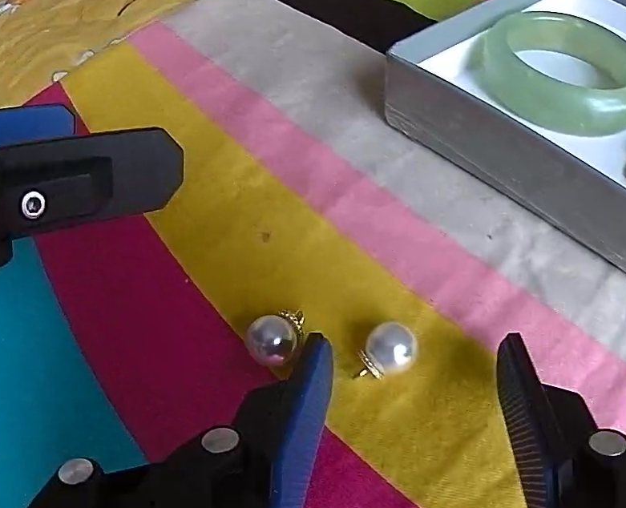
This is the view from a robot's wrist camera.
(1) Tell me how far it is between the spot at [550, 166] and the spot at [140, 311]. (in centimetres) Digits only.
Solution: 13.4
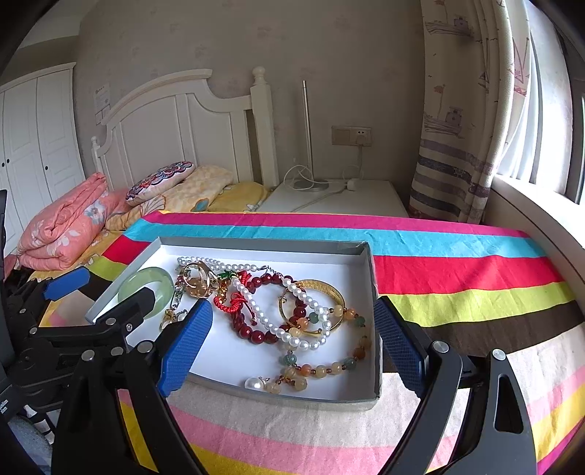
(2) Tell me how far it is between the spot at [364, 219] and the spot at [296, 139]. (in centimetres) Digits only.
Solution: 75.7
